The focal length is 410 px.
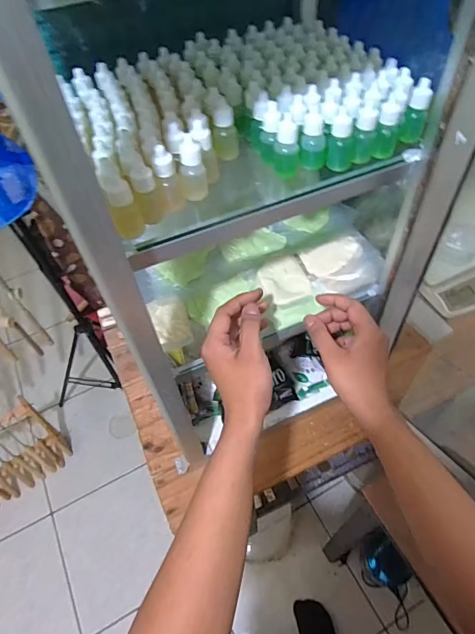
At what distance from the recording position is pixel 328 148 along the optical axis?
0.388 m

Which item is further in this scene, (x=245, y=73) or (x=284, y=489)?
(x=284, y=489)

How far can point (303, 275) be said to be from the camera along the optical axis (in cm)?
57.6

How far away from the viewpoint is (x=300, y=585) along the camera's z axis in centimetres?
127.7

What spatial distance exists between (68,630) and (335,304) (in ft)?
4.505

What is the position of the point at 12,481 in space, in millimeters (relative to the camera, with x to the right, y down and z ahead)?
(-763, 559, 1417)

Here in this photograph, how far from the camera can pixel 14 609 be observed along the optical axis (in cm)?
128.4

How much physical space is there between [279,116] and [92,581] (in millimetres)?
1488

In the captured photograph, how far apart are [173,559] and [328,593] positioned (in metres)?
1.147

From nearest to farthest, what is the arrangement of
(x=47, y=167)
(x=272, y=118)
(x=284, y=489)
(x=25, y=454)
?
(x=47, y=167), (x=272, y=118), (x=284, y=489), (x=25, y=454)

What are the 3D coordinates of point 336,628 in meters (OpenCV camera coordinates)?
(0.292, 0.910, 1.206)

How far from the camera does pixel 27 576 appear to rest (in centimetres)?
133.2

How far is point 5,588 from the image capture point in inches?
51.81

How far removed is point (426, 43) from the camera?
17.03 inches

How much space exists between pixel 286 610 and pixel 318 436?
85.7 centimetres

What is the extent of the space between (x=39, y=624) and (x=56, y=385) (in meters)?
0.773

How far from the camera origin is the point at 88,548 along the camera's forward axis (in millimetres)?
1384

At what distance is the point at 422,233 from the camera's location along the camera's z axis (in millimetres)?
429

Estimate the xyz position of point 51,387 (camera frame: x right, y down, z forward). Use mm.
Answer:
(-739, 279, 1649)

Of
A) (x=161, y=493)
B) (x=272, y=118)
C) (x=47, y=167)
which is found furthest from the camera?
(x=161, y=493)

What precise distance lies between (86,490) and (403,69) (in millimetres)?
1536

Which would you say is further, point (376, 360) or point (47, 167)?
point (376, 360)
